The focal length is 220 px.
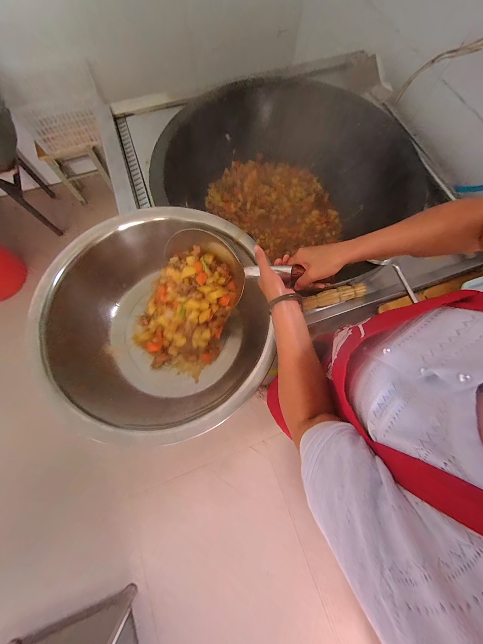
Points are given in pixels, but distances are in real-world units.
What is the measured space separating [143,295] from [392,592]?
2.450ft

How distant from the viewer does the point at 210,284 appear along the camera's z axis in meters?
0.560

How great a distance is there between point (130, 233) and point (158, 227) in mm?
75

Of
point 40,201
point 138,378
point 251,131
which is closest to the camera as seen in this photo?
point 138,378

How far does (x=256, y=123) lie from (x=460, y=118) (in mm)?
878

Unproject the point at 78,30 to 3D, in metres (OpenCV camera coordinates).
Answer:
(-1.113, -1.992, 1.474)

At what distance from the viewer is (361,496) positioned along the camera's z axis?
18.0 centimetres

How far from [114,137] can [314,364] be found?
49.20 inches

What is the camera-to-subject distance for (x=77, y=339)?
0.579 meters

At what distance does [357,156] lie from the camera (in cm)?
112.4

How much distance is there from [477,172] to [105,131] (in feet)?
5.409

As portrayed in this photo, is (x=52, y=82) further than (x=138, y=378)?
Yes

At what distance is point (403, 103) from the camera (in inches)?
38.71

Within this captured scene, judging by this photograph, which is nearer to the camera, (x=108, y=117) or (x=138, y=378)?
(x=138, y=378)

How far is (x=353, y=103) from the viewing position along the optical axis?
0.994 m

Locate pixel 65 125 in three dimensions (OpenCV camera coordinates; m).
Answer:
(-1.132, -1.261, 1.387)

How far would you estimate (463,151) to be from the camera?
949mm

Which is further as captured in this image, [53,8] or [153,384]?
[53,8]

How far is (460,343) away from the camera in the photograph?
205mm

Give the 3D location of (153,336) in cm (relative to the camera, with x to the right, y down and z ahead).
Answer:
(-26.2, 4.3, 64.1)

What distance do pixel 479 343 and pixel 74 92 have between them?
2.215 metres

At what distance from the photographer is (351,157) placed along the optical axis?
3.742ft

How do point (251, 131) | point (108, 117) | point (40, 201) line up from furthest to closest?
1. point (40, 201)
2. point (251, 131)
3. point (108, 117)
